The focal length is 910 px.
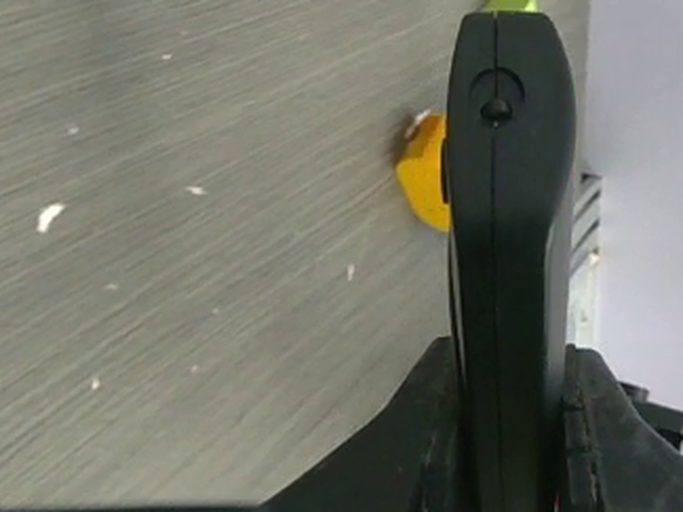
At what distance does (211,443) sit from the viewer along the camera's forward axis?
391mm

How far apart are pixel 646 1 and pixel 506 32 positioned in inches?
26.01

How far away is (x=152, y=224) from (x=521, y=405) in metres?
0.25

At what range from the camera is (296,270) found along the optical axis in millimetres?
417

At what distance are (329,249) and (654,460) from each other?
1.162 ft

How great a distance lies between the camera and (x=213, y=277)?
0.37m

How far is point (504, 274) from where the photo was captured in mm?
93

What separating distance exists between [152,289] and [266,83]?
0.306ft

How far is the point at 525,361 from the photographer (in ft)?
0.32

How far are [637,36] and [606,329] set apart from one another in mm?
287

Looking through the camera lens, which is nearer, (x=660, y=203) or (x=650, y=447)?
(x=650, y=447)

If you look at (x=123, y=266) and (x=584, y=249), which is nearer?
(x=123, y=266)

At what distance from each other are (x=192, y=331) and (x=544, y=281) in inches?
11.23

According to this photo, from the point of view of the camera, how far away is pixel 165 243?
34.5cm

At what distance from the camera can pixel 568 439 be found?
98mm

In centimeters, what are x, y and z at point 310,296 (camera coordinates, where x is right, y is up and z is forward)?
(-1.2, -1.8, 43.2)

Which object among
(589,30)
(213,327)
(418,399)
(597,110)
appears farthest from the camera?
(597,110)

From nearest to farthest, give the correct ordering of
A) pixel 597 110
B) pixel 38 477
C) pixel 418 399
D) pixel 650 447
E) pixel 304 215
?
pixel 650 447 < pixel 418 399 < pixel 38 477 < pixel 304 215 < pixel 597 110

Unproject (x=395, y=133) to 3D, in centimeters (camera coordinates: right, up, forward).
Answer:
(2.9, 6.2, 46.9)

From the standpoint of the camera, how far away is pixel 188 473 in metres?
0.38

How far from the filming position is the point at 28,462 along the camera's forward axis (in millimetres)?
312

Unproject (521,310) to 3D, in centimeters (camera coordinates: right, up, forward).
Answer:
(1.9, -0.6, 9.5)
